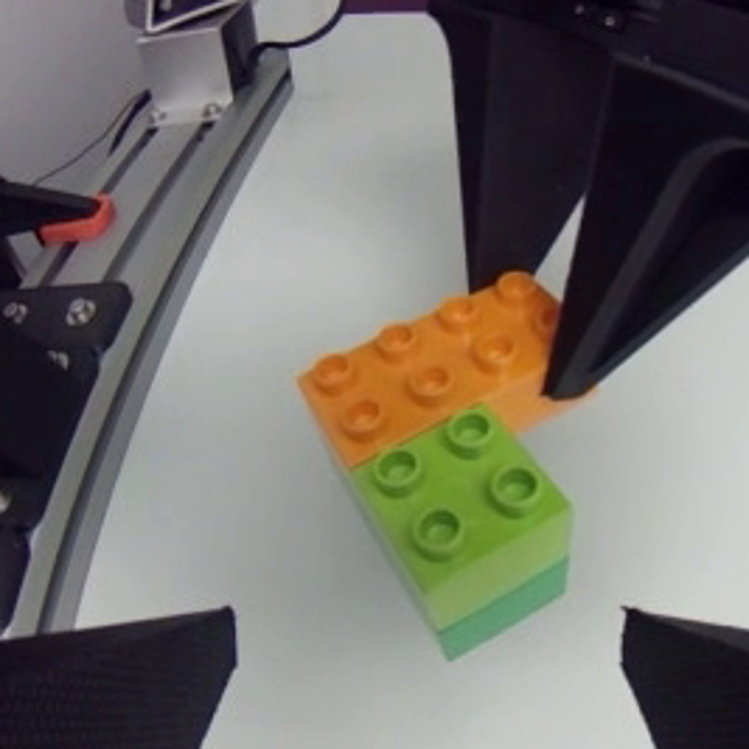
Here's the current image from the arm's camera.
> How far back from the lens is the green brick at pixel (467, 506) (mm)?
118 mm.
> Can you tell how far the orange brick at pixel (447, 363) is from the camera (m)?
0.14 m.
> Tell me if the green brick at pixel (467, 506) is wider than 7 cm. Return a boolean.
False
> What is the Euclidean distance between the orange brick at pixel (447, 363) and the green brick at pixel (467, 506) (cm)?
4 cm.
